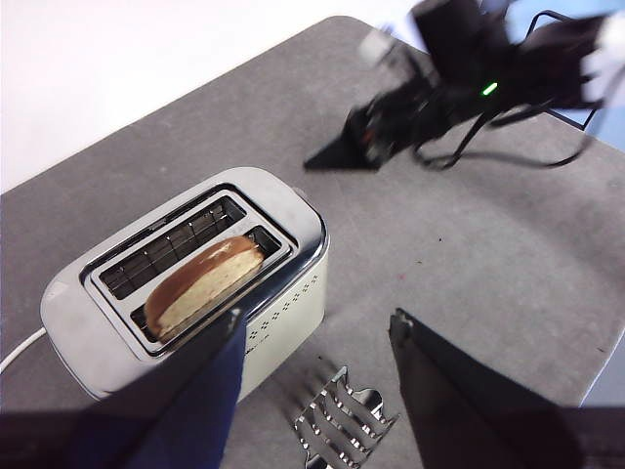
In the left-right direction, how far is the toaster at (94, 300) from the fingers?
left by 7.6 in
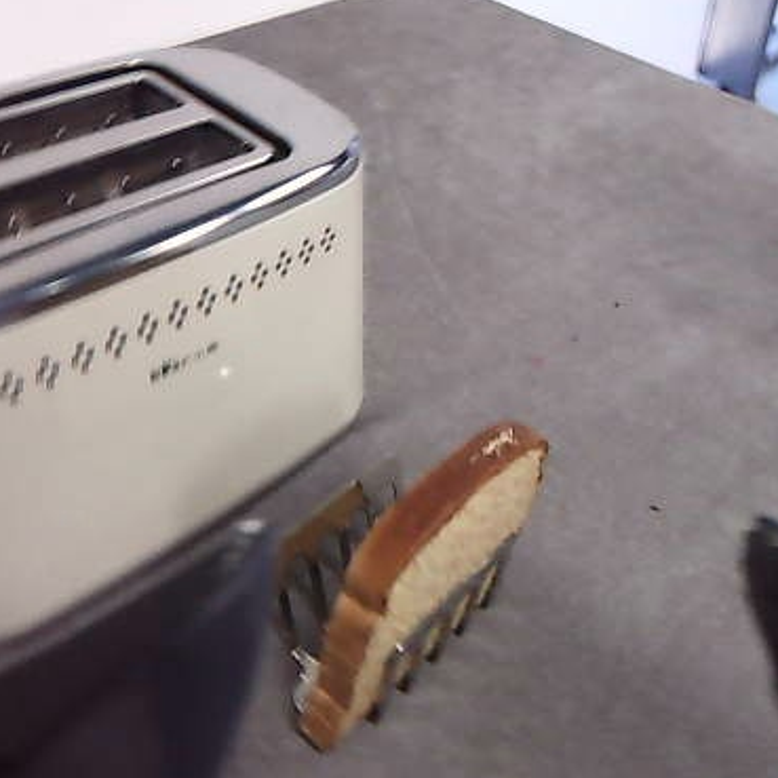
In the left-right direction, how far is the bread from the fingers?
left by 1.0 in
